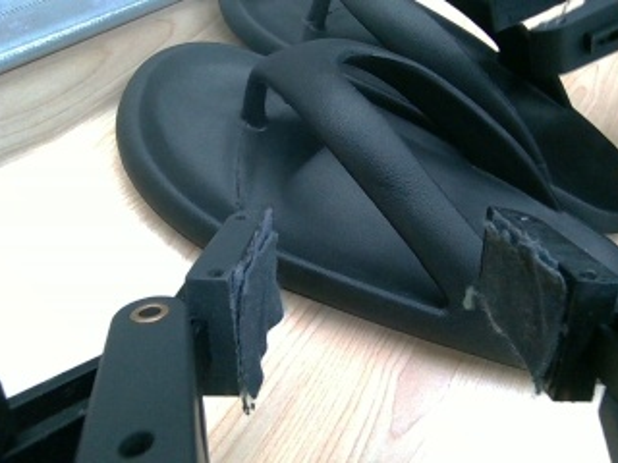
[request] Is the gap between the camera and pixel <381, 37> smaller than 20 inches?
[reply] Yes.
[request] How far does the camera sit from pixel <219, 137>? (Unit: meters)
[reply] 0.195 meters.
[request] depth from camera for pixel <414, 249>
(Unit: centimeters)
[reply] 16.5 centimeters.
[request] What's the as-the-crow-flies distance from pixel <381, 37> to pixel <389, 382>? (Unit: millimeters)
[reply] 167 millimeters.
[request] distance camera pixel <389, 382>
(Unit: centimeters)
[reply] 17.7 centimeters.
